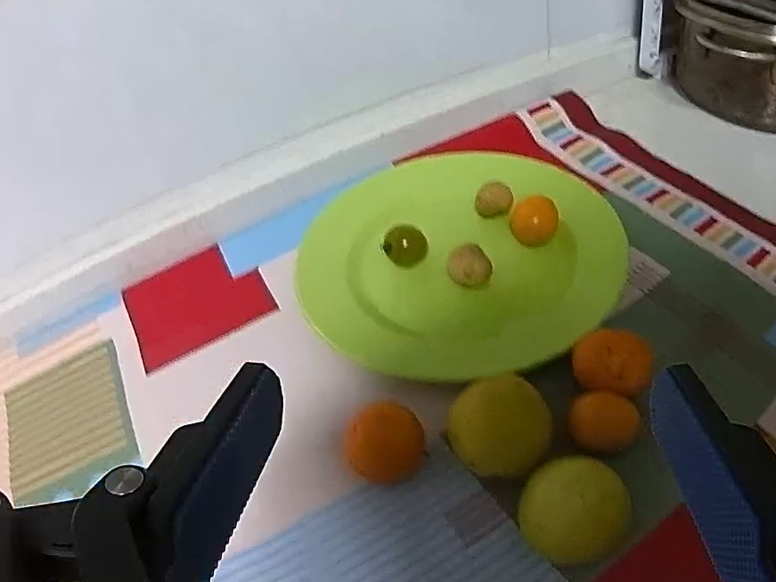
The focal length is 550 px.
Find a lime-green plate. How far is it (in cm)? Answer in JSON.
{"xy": [410, 324], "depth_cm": 32.7}
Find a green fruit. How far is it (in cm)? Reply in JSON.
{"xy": [573, 509], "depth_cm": 19.5}
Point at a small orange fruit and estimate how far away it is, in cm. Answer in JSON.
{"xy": [385, 437], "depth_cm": 23.8}
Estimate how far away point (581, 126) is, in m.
0.504
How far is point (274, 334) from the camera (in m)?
0.334
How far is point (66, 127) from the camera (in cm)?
29.6
